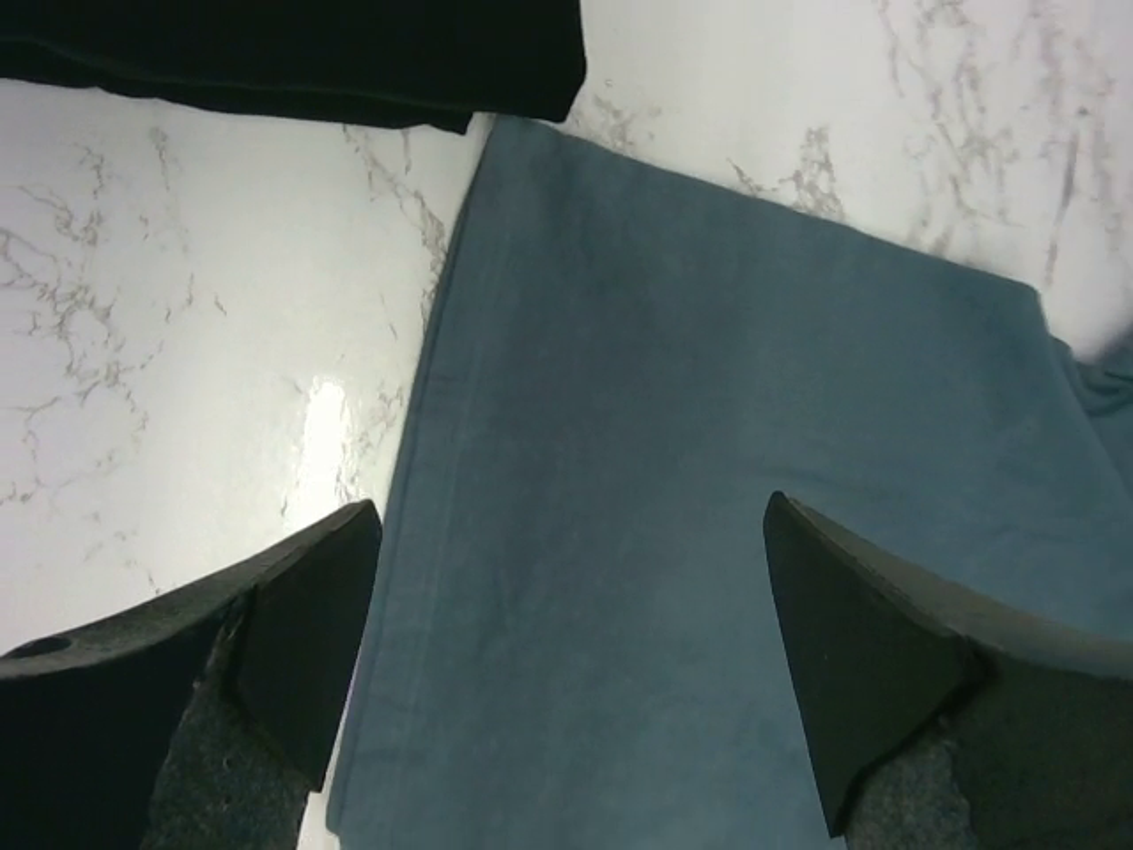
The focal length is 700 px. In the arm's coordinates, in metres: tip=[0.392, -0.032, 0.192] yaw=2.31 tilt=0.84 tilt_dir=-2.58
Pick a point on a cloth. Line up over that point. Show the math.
Cloth: at (662, 349)
Where the gripper would land: (499, 445)
Offset right in the image ≈ 0.080 m
Offset up in the image ≈ 0.045 m
Image right, in the arm's axes = (cos(yaw), sin(yaw)) = (cos(2.31), sin(2.31)) = (-0.674, 0.739)
Image up, in the arm's axes = (-sin(yaw), cos(yaw)) = (-0.739, -0.674)
Move = offset right * image right + offset up * image up = 0.080 * (-0.674, 0.739) + 0.045 * (-0.739, -0.674) = (-0.087, 0.029) m
Target = tip + move = (0.392, -0.032) + (-0.087, 0.029) = (0.305, -0.003) m
Length of the move = sqrt((-0.087)^2 + 0.029^2) = 0.092 m
Lined up to begin with (within 0.02 m)? 0.092 >= 0.02, so no
